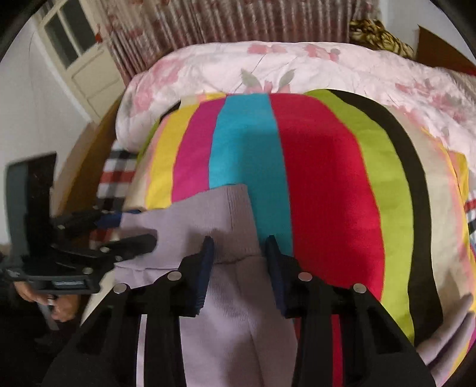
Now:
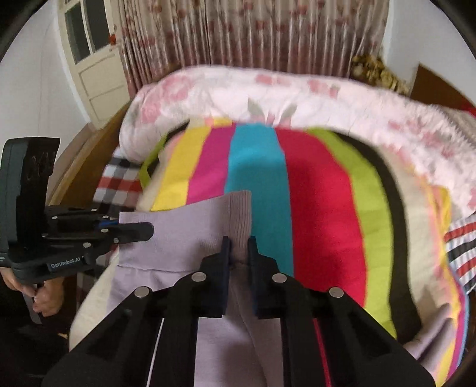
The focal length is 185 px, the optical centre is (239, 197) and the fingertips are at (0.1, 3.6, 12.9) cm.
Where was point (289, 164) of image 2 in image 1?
[286, 131]
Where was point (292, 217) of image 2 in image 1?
[293, 193]
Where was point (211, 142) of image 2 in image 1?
[198, 118]
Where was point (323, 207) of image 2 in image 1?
[330, 179]
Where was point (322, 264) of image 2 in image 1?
[331, 248]
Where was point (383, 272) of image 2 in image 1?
[403, 256]
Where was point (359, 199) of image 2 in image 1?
[372, 167]
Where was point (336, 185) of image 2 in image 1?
[343, 153]
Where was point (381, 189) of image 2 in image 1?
[395, 156]
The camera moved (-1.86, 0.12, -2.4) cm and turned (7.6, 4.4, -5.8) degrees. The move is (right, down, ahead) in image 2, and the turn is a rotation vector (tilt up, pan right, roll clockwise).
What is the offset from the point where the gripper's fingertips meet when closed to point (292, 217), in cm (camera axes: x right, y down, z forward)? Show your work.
Match in image 1: (293, 193)
Lens distortion: small
Without the rotation = (293, 193) rotated by (-7.6, -4.4, 5.8) degrees = (277, 222)
Shift in x = 277 - 292 = -15 px
Pixels from centre = 277 - 239 = 38 px
Depth = (focal length × move right - pixels from centre × move ahead) / shift = (185 × (-1.86) - 38 × (-2.4)) / (-15) = (-344.1 - (-91.2)) / (-15) = -252.9 / (-15) = 16.9 cm
Right of the camera ≈ 5.0 cm
Down from the camera ≈ 2.0 cm
Offset = (right, down, depth) - fingertips = (5.0, 2.0, 16.9) - (0.1, 3.6, 12.9) = (4.9, -1.6, 4.0) cm
Between the fingers? no
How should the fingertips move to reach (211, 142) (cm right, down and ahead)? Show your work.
Match in image 1: (198, 118)
Lens distortion: too large to triangulate
Depth ≈ 24.5 cm
Right of the camera ≈ -3.9 cm
Down from the camera ≈ -7.5 cm
Offset = (right, down, depth) - fingertips = (-3.9, -7.5, 24.5) - (0.1, 3.6, 12.9) = (-4.0, -11.1, 11.6) cm
Between the fingers? no
